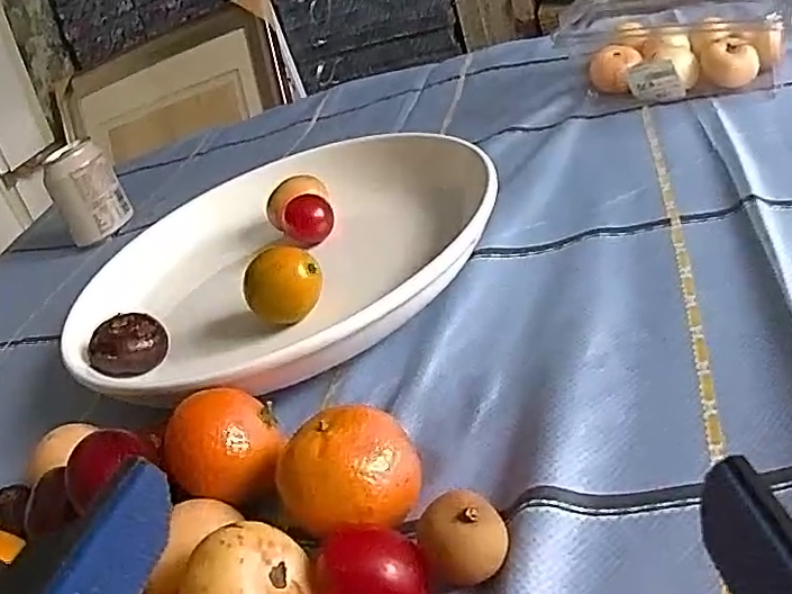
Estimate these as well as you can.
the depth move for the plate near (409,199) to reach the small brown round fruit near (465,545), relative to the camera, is closer
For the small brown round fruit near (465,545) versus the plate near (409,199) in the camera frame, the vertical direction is down.
